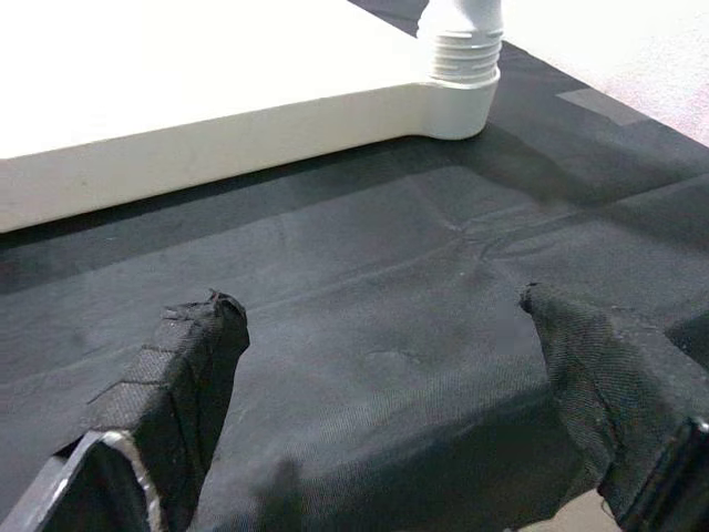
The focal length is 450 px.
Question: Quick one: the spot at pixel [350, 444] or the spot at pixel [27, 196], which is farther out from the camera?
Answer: The spot at pixel [27, 196].

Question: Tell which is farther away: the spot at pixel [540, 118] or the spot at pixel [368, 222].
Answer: The spot at pixel [540, 118].

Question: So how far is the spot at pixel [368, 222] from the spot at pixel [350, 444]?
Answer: Around 11.4 cm.

